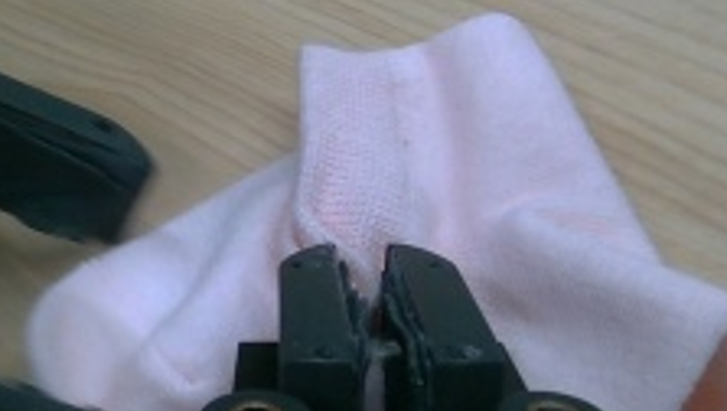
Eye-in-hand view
Question: How far away does point (x=594, y=44) sit from the point where this was shot? Use centimeters.
Answer: 15.6

Question: How far into the scene is the pale pink ankle sock located at (x=464, y=203), counting from the camera? Use centimeters.
Answer: 10.5

Question: I want to know how far point (x=174, y=402) is from the camera. Use centimeters.
Answer: 9.0

